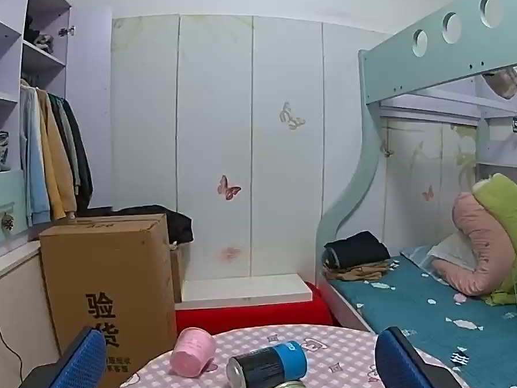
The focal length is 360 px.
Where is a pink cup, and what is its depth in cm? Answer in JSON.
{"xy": [191, 351], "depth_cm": 55.2}
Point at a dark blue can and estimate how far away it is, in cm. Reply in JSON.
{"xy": [268, 368], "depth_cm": 49.3}
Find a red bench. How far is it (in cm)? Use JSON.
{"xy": [252, 316], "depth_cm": 161.8}
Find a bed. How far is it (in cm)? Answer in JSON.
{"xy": [501, 339], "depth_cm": 101.6}
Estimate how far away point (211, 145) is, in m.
1.834
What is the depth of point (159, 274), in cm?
125.1
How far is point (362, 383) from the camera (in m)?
0.514
